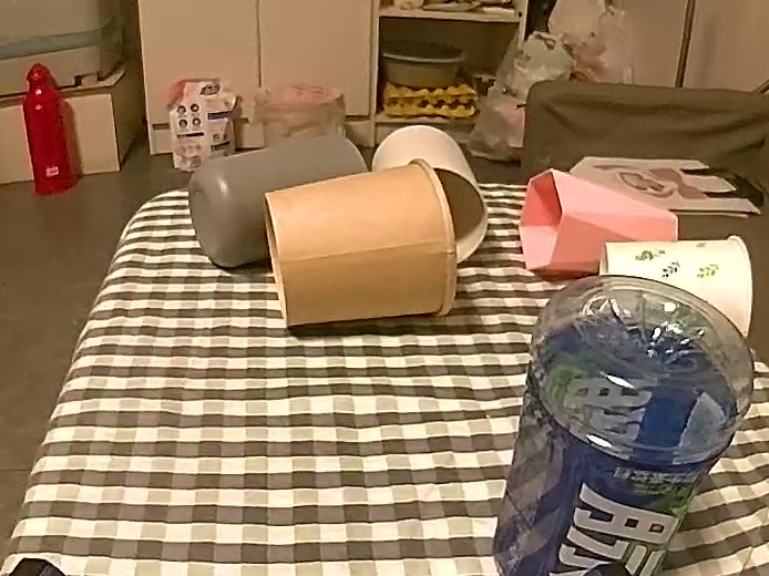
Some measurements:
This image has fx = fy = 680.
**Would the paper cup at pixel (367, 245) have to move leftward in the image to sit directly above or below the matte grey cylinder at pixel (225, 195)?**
Yes.

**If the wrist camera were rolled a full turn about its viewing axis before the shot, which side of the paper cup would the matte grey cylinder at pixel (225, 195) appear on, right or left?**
Left.

